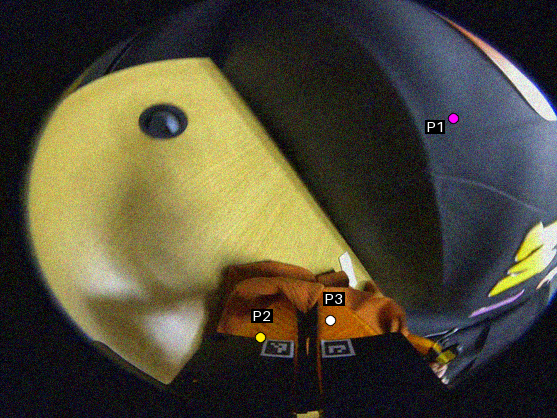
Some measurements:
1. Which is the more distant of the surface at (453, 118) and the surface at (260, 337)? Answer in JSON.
{"answer": "surface at (453, 118)"}
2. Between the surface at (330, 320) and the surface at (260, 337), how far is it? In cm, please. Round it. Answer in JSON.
{"answer_cm": 4}
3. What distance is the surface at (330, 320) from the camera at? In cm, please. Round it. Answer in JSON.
{"answer_cm": 9}
